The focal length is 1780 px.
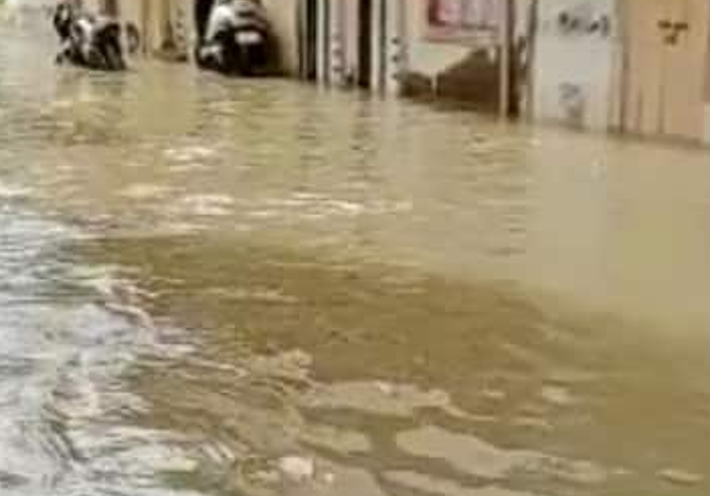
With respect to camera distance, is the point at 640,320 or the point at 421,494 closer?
the point at 421,494

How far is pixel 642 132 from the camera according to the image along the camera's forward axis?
13.4 metres

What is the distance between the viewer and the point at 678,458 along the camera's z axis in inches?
184

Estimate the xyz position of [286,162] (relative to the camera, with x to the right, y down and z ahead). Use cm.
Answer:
(-44, -54, 1135)

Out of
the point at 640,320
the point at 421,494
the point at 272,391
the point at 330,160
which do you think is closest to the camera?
the point at 421,494

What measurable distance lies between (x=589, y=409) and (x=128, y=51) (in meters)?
18.5

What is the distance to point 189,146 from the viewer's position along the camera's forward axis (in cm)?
1229

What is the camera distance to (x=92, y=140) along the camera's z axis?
496 inches

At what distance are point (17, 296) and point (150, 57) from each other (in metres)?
16.0

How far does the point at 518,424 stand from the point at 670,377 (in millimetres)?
739

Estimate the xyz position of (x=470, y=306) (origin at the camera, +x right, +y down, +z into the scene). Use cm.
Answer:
(43, 22, 668)

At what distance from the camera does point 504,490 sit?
442cm

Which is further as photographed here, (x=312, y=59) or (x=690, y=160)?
(x=312, y=59)

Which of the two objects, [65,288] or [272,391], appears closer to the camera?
[272,391]

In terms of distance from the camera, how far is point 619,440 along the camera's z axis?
4.86 metres

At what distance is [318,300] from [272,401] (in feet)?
5.20

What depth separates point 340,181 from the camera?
1047 cm

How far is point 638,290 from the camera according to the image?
698 centimetres

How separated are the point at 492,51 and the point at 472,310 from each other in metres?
9.12

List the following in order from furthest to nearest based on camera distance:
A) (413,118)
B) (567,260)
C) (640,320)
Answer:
(413,118) > (567,260) > (640,320)

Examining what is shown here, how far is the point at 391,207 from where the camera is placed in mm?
9354

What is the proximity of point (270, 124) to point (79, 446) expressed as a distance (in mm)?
9354

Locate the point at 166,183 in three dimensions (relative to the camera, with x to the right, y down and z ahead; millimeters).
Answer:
(-1096, -377, 10331)
